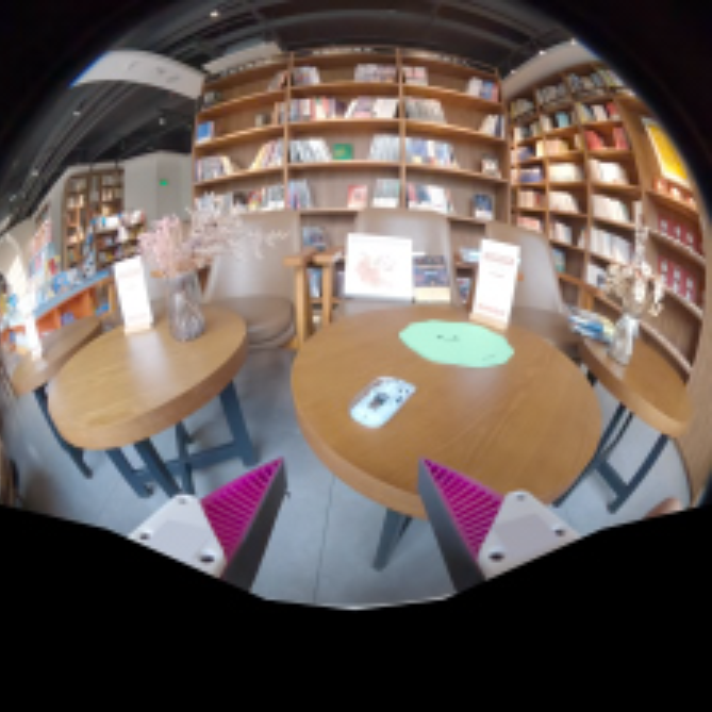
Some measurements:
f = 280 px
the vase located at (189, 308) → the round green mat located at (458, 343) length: 0.591 metres
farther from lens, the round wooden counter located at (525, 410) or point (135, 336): point (135, 336)
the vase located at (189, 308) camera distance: 0.539 metres
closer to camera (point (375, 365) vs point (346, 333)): point (375, 365)
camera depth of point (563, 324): 1.010 metres
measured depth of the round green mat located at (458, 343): 0.561 metres
